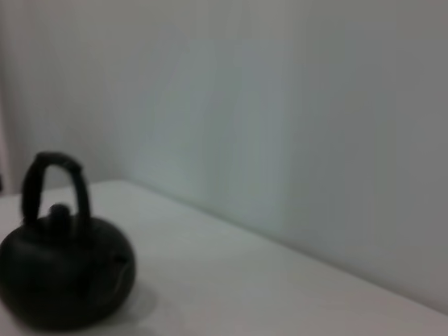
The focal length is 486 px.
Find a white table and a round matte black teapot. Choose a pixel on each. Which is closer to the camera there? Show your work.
White table: pixel (271, 311), depth ≈ 46.4 cm
Round matte black teapot: pixel (62, 279), depth ≈ 40.7 cm
Depths: 40.7 < 46.4
Closer to the camera: round matte black teapot
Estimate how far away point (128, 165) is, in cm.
89.6
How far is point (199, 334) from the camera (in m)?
0.431
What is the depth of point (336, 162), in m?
0.536
